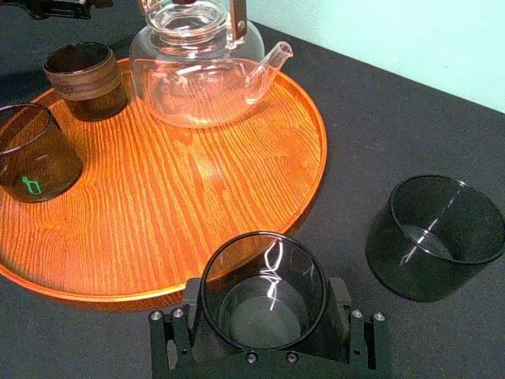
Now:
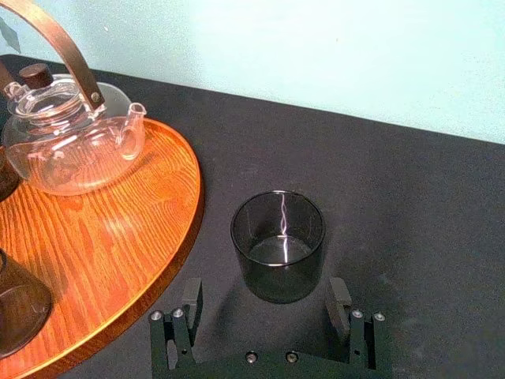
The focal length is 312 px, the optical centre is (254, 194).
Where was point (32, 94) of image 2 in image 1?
[171, 9]
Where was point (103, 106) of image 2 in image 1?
[242, 39]
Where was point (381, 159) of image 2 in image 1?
out of view
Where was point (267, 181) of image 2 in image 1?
[396, 162]
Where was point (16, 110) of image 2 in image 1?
[153, 22]
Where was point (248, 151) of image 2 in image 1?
[374, 125]
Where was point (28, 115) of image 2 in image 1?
[163, 30]
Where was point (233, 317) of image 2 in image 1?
[356, 299]
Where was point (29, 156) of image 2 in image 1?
[153, 75]
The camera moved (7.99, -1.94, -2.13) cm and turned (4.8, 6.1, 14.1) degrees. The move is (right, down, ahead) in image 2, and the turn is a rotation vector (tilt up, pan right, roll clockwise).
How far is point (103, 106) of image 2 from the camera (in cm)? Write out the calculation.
Same point in image 1: (242, 39)
Lens distortion: small
Corrected for the turn = (242, 39) rotated by (-4.8, -6.1, -14.1) degrees = (176, 79)
Parallax in x = 176 - 103 = 73 px
Pixels from centre = 176 - 254 = -78 px
Depth = (focal length * move right - pixels from centre * move ahead) / parallax = (312 * 7.99 - (-78) * (-2.13)) / 73 = (2492.88 - 166.14) / 73 = 2326.74 / 73 = 31.9 cm
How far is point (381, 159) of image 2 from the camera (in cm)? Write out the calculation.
Same point in image 1: out of view, so can't triangulate
Estimated depth ≈ 32.7 cm
